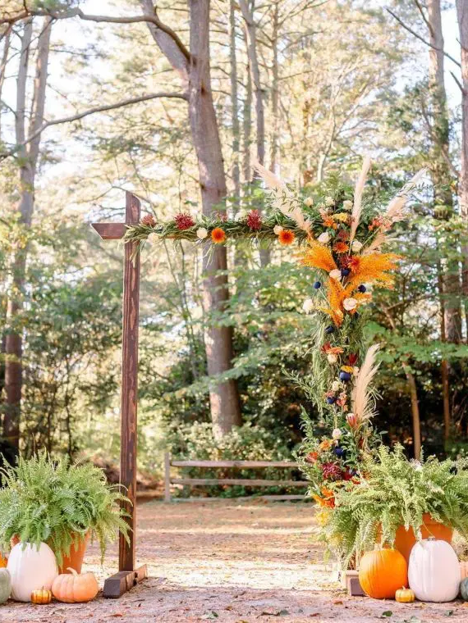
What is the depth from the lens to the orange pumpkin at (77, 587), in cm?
522.7
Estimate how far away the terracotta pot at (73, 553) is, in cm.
544.5
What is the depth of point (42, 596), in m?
5.15
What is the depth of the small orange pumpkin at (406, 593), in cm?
502.0
